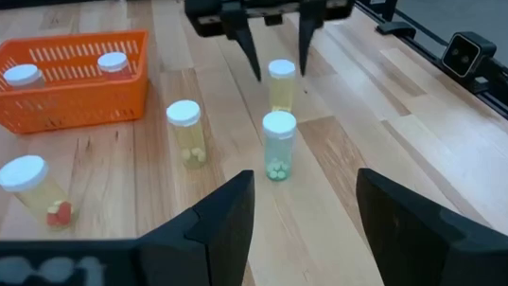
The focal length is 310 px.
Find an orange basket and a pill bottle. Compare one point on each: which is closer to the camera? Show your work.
Orange basket: at (80, 99), depth ≈ 28.9 cm
Pill bottle: at (26, 179), depth ≈ 19.5 cm
Compare the depths: 19.5 < 28.9
Closer: pill bottle
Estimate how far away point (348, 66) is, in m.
0.421
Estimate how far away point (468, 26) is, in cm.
233.5
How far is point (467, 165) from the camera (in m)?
0.295
